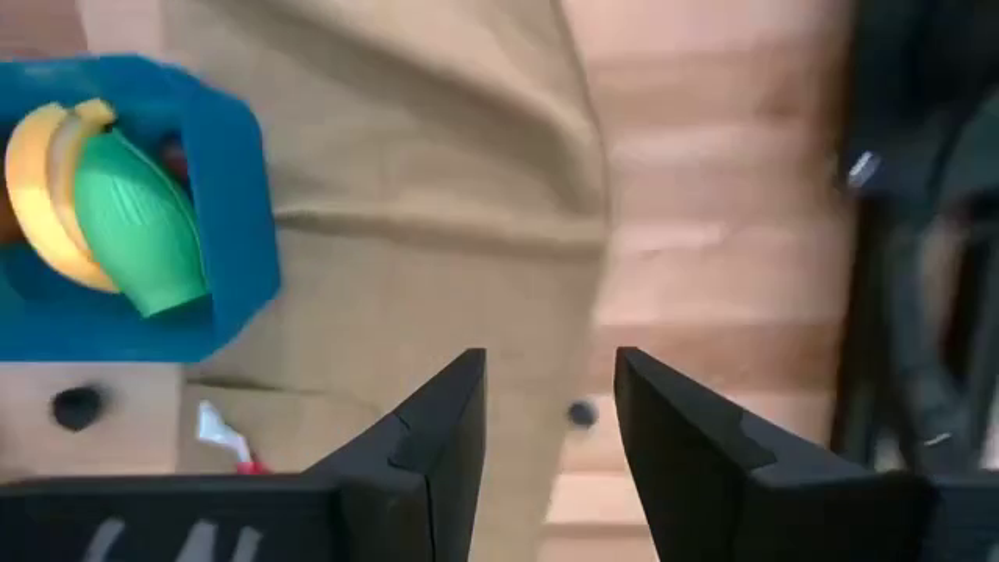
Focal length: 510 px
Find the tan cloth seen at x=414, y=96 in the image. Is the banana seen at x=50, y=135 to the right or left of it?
Left
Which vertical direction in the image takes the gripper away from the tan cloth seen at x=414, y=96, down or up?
Down
